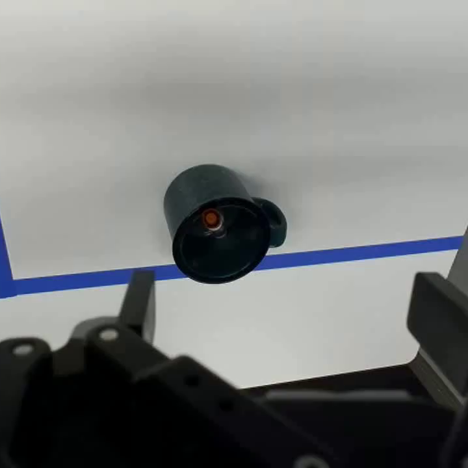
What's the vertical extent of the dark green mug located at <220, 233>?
~89 mm

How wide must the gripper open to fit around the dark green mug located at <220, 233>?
~130 mm

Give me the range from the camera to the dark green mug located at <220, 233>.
~553 mm

